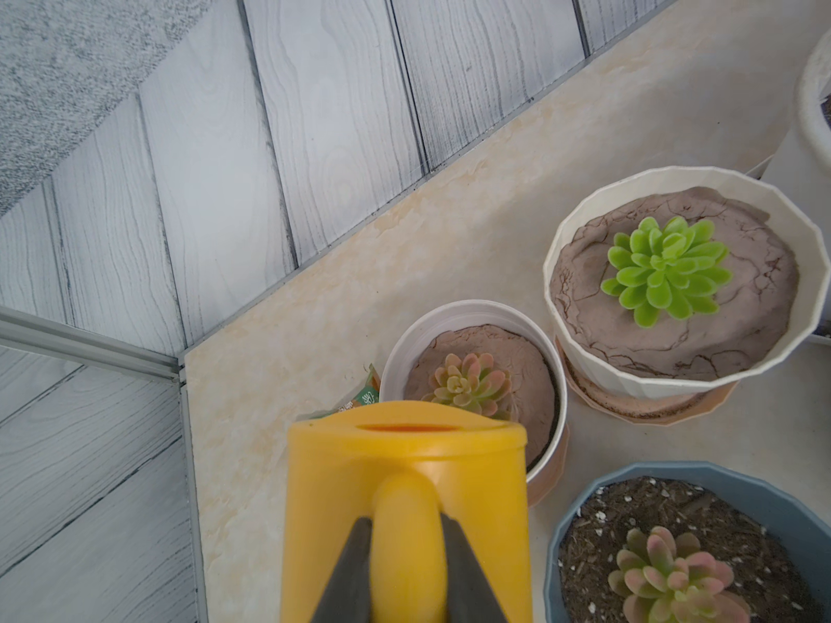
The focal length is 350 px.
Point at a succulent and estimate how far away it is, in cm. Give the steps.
Position in the image: (471, 384)
Endpoints: (435, 371), (510, 391)
Size in pixels = √((510 - 435)² + (391 - 371)²) = 78 px
Real size ≈ 5.5 cm
Distance = focal length · real size / size in pixels = 350 · 5.5 / 78 = 24.7 cm
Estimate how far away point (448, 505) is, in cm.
8.3
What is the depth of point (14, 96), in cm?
28.4
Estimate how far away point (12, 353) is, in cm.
40.8
